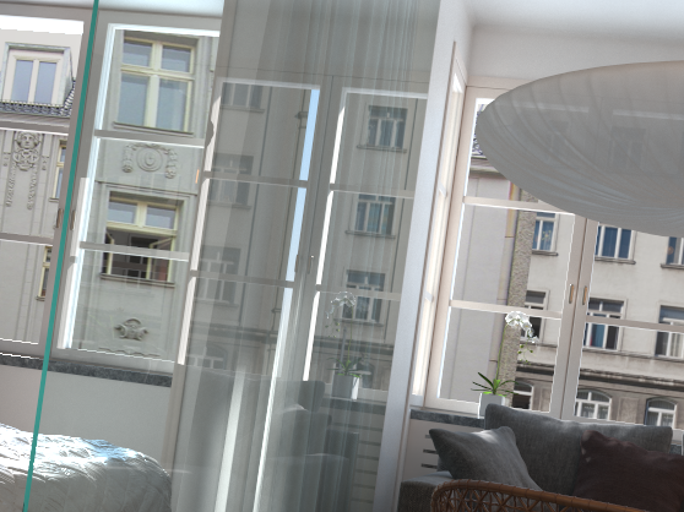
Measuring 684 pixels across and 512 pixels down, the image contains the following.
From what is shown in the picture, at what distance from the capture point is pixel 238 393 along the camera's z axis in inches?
105

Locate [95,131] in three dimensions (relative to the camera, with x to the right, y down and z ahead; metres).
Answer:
(-0.40, -0.20, 1.84)

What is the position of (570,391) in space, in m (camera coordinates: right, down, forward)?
(1.13, 0.66, 5.25)

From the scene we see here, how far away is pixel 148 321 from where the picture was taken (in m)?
2.11

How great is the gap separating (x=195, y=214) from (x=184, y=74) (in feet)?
0.95

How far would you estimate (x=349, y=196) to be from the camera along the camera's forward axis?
354cm

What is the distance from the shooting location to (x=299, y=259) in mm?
3059

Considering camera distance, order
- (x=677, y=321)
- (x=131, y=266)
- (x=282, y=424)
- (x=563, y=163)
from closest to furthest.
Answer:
(x=131, y=266)
(x=563, y=163)
(x=282, y=424)
(x=677, y=321)

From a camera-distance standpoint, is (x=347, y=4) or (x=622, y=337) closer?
(x=347, y=4)

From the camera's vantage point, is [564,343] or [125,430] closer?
[125,430]

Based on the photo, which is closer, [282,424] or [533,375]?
[282,424]

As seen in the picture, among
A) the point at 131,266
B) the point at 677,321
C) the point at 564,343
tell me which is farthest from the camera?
the point at 677,321

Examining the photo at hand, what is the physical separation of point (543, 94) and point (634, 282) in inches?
2337

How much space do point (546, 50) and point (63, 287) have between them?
13.8 ft

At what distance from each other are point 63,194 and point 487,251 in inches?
2313

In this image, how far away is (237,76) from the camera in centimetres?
246

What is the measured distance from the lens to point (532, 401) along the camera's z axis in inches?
2412

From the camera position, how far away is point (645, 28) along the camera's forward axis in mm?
5345

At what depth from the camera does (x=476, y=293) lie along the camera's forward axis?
6304cm

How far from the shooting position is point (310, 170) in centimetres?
308

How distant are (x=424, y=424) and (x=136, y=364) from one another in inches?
125

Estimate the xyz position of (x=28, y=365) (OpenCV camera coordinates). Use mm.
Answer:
(-1391, 492, 4891)

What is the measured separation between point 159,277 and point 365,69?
1630 millimetres
